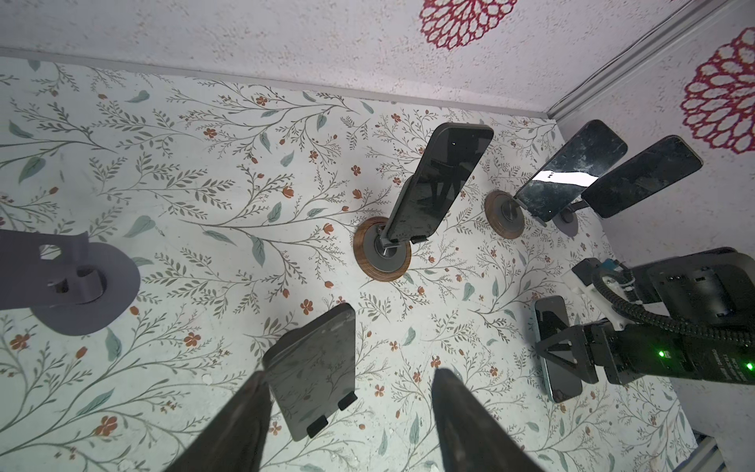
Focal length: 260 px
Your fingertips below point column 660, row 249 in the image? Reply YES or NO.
YES.
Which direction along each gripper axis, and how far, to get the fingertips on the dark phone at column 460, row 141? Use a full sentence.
Along the gripper's own axes, the dark phone at column 460, row 141 is offset from the fingertips by 102 millimetres to the right, 49 millimetres up and 197 millimetres forward.
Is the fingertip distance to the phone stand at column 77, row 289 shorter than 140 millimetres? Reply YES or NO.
NO
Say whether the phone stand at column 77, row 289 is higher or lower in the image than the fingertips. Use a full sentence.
In the image, the phone stand at column 77, row 289 appears higher than the fingertips.
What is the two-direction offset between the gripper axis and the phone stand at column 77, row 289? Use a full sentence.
The sideways and vertical offset from the gripper's axis to the phone stand at column 77, row 289 is 232 millimetres to the left and 52 millimetres down.
